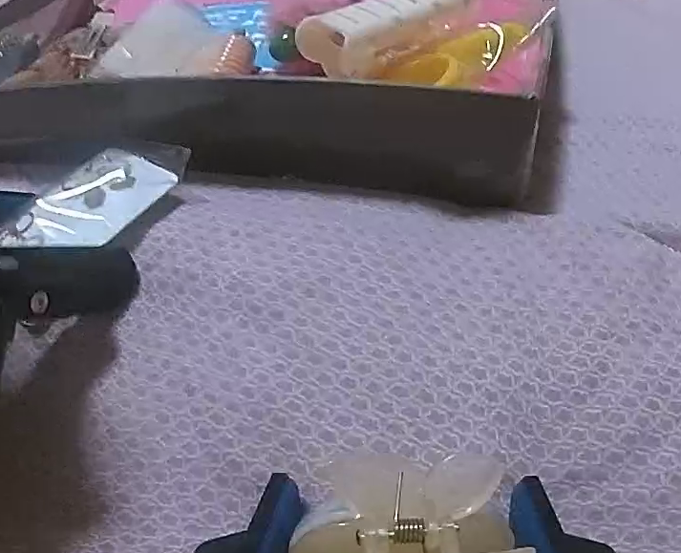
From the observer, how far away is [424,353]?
0.447 feet

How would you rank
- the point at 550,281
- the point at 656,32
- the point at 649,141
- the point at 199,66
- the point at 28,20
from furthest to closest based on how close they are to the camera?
1. the point at 28,20
2. the point at 656,32
3. the point at 199,66
4. the point at 649,141
5. the point at 550,281

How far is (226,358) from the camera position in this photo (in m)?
0.140

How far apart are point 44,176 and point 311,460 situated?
158 mm

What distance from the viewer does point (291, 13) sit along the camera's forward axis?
0.220m

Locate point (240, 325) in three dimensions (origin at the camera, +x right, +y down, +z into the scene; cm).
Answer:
(-2.5, 1.2, 14.6)

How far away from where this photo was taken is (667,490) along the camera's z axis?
0.106 metres

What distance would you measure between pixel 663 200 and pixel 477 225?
0.066 meters

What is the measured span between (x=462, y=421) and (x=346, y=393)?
0.088 ft

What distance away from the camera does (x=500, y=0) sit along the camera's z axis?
312 mm

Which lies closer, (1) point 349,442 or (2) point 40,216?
(1) point 349,442

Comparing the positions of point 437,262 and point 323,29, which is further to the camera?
point 323,29

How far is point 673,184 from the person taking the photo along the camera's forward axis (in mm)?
176

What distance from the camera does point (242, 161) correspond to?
0.190m

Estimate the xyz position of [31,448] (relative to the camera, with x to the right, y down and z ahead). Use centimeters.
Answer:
(-7.8, 4.0, 12.6)

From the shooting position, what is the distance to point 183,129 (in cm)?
18.6

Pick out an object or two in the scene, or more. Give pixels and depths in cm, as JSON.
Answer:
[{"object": "grey box", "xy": [217, 118], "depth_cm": 17.9}]

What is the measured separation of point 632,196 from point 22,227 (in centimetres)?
19.4
